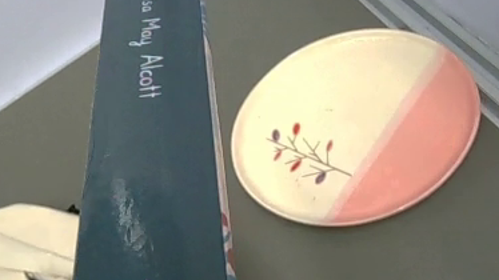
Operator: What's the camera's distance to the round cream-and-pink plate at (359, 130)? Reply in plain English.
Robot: The distance between the lens and the round cream-and-pink plate at (359, 130) is 46 cm.
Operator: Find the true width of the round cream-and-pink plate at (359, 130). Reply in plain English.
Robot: The true width of the round cream-and-pink plate at (359, 130) is 21 cm.
